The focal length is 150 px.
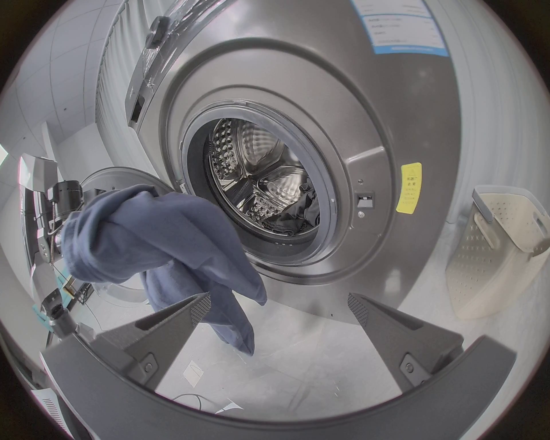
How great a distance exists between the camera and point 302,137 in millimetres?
137

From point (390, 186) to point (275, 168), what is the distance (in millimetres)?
443

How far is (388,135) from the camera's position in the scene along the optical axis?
95 millimetres

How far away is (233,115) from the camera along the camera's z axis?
151mm

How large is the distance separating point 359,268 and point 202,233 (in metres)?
0.228

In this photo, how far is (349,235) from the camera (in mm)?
185

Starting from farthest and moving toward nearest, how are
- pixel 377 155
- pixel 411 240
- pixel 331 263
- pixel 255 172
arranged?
pixel 255 172 → pixel 331 263 → pixel 411 240 → pixel 377 155

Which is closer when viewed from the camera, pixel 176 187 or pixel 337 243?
pixel 337 243

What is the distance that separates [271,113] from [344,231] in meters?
0.166

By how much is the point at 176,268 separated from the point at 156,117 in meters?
0.282

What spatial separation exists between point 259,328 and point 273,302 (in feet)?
0.392

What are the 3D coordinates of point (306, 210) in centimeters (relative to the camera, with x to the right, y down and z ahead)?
(8.8, -2.6, 41.4)

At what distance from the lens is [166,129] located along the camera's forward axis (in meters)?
0.220

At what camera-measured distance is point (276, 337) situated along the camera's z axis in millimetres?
443

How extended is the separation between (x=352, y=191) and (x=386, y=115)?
0.083m

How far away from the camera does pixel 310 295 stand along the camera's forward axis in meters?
0.355

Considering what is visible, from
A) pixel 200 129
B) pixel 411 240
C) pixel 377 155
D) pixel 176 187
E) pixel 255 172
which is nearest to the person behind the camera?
pixel 377 155

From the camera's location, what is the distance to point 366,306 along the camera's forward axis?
0.073 m

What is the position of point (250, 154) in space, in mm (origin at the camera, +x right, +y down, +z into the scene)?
(-97, -247, 535)

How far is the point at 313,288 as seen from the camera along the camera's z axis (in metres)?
0.318

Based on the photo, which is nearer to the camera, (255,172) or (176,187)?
(176,187)

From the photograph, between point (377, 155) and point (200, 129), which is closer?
point (377, 155)

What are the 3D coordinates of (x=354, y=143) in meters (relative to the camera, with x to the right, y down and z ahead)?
(0.073, -0.070, 0.118)
